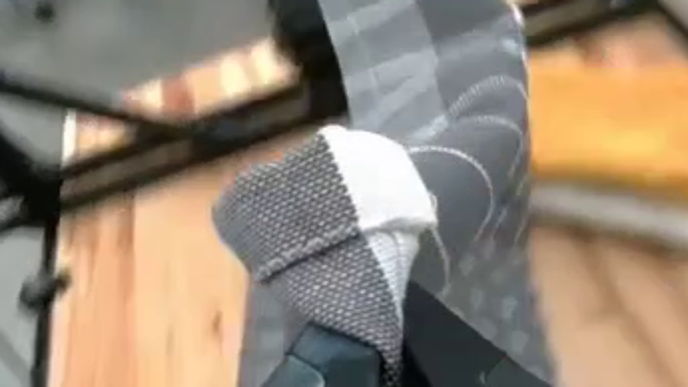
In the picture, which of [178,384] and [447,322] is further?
[178,384]

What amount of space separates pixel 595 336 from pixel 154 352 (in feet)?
1.315

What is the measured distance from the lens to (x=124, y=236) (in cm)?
72.4

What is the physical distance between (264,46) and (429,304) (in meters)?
0.825

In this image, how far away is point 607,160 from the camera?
0.558m

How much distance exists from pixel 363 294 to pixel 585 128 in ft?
1.808

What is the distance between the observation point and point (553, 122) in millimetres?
603

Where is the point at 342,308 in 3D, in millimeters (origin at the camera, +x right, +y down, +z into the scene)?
(0, 15, 87)

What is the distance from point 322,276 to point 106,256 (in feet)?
2.224

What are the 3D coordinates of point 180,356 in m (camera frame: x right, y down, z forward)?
(-0.157, 0.156, 0.610)

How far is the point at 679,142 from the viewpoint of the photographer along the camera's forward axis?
54.5 cm

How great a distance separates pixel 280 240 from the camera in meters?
0.092

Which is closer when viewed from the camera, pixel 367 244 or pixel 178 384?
pixel 367 244

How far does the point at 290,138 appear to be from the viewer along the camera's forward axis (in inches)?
29.35

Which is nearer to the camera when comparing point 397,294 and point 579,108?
point 397,294

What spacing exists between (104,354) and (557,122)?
0.489m

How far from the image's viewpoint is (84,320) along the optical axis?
662 mm

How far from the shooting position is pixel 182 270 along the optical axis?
0.674 m

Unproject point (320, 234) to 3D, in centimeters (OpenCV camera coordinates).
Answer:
(-0.3, 0.6, 8.9)

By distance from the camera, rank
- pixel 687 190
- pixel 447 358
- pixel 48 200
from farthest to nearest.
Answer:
1. pixel 48 200
2. pixel 687 190
3. pixel 447 358

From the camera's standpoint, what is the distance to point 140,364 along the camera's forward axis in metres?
0.614

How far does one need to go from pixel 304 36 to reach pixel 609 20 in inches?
14.56

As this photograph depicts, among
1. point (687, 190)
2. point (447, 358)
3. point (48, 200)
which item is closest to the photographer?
point (447, 358)
